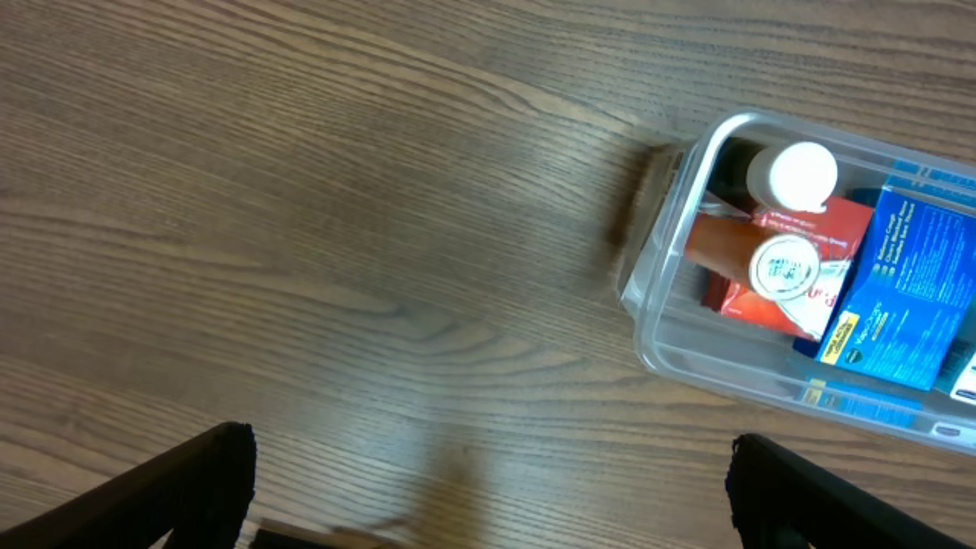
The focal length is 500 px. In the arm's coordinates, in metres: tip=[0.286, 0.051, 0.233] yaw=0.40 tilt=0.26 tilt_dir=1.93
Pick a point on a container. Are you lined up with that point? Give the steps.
Container: at (729, 357)
Where the gripper would land: (485, 255)
Error right in the image ≈ 0.146 m
Error up in the image ≈ -0.052 m
Image right, in the arm's axes = (cos(yaw), sin(yaw)) = (cos(0.40), sin(0.40)) = (0.921, 0.389)
Image up, in the arm's axes = (-sin(yaw), cos(yaw)) = (-0.389, 0.921)
Move = error right · image right + error up · image up = 0.146 · (0.921, 0.389) + (-0.052) · (-0.389, 0.921) = (0.155, 0.009) m
Goal = tip + move = (0.286, 0.051) + (0.155, 0.009) = (0.441, 0.060) m
Length of the move = √(0.155² + 0.009²) = 0.155 m
Lined up (within 0.02 m)? 0.155 ≥ 0.02, so no
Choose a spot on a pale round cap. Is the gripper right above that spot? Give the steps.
Pale round cap: at (790, 177)
Where the gripper would land: (485, 255)
Error right in the image ≈ 0.132 m
Error up in the image ≈ 0.053 m
Image right, in the arm's axes = (cos(yaw), sin(yaw)) = (cos(0.40), sin(0.40)) = (0.921, 0.389)
Image up, in the arm's axes = (-sin(yaw), cos(yaw)) = (-0.389, 0.921)
Move = error right · image right + error up · image up = 0.132 · (0.921, 0.389) + 0.053 · (-0.389, 0.921) = (0.101, 0.100) m
Goal = tip + move = (0.286, 0.051) + (0.101, 0.100) = (0.387, 0.151) m
Length of the move = √(0.101² + 0.100²) = 0.142 m
Lined up (within 0.02 m)? 0.142 ≥ 0.02, so no
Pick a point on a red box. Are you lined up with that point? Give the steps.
Red box: at (798, 317)
Where the gripper would land: (485, 255)
Error right in the image ≈ 0.195 m
Error up in the image ≈ -0.031 m
Image right, in the arm's axes = (cos(yaw), sin(yaw)) = (cos(0.40), sin(0.40)) = (0.921, 0.389)
Image up, in the arm's axes = (-sin(yaw), cos(yaw)) = (-0.389, 0.921)
Move = error right · image right + error up · image up = 0.195 · (0.921, 0.389) + (-0.031) · (-0.389, 0.921) = (0.192, 0.047) m
Goal = tip + move = (0.286, 0.051) + (0.192, 0.047) = (0.478, 0.098) m
Length of the move = √(0.192² + 0.047²) = 0.198 m
Lined up (within 0.02 m)? 0.198 ≥ 0.02, so no
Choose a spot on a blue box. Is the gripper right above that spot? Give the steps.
Blue box: at (906, 299)
Where the gripper would land: (485, 255)
Error right in the image ≈ 0.258 m
Error up in the image ≈ -0.018 m
Image right, in the arm's axes = (cos(yaw), sin(yaw)) = (cos(0.40), sin(0.40)) = (0.921, 0.389)
Image up, in the arm's axes = (-sin(yaw), cos(yaw)) = (-0.389, 0.921)
Move = error right · image right + error up · image up = 0.258 · (0.921, 0.389) + (-0.018) · (-0.389, 0.921) = (0.245, 0.084) m
Goal = tip + move = (0.286, 0.051) + (0.245, 0.084) = (0.531, 0.135) m
Length of the move = √(0.245² + 0.084²) = 0.259 m
Lined up (within 0.02 m)? 0.259 ≥ 0.02, so no
